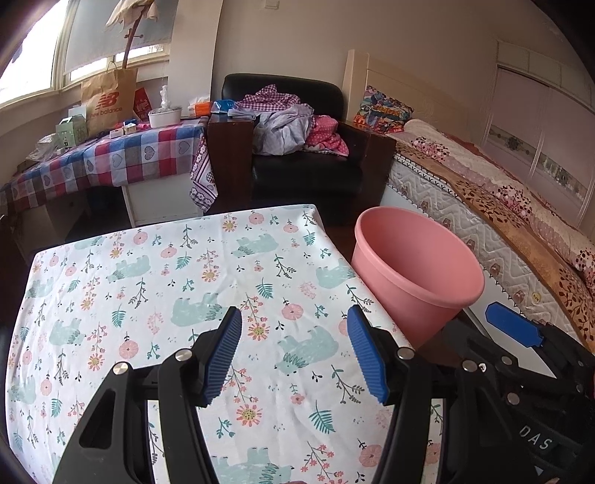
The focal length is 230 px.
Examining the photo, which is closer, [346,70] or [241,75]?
[241,75]

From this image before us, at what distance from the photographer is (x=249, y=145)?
2.751 feet

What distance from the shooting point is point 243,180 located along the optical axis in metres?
0.92

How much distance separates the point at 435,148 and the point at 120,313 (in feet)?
4.90

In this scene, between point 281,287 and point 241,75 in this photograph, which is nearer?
point 281,287

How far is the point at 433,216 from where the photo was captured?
0.95 meters

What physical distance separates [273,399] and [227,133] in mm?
890

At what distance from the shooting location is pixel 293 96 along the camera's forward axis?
1.16 metres

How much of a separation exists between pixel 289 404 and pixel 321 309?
11.4cm

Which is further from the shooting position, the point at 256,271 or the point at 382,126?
the point at 382,126

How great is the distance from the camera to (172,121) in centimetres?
84.7

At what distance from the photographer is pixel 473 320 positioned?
0.76 metres

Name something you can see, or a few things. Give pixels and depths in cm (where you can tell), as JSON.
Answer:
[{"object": "black armchair", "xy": [304, 174], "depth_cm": 99.8}, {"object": "bed", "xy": [502, 194]}, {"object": "floral tablecloth", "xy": [167, 283], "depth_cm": 24.6}, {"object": "checked-cloth side table", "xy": [111, 156], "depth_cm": 65.3}]

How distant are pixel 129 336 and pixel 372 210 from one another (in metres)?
0.39

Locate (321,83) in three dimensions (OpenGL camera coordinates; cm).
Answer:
(17.5, 116.1, -125.8)

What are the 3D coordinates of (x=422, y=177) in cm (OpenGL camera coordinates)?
(61.7, 37.0, -95.9)

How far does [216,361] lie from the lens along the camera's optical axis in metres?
0.08

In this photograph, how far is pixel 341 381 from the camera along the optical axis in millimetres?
187
